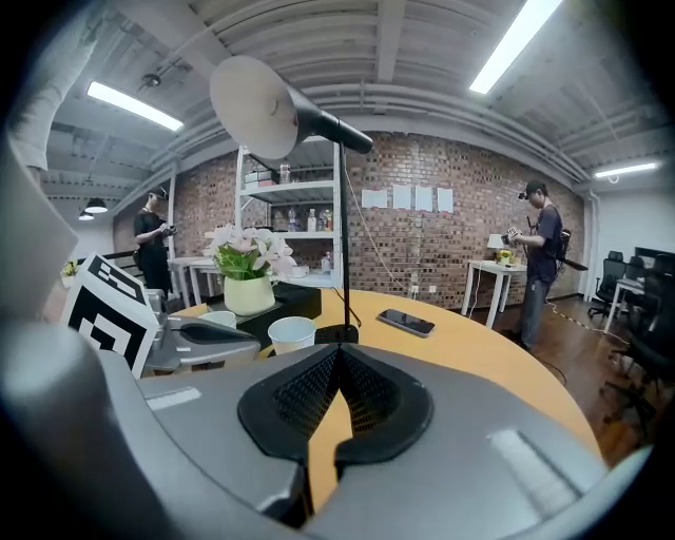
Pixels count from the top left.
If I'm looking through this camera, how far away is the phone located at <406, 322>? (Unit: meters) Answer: Looks like 0.390 m.
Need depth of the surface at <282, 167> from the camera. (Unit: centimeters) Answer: The camera is 130.6 cm from the surface at <282, 167>.
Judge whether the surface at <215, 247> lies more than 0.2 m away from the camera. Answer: yes
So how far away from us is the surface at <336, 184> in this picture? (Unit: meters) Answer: I'd estimate 1.166 m.
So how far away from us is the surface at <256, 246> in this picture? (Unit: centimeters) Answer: It's 32.6 cm away.
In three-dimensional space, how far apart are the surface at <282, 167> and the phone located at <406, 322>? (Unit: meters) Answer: 1.588 m
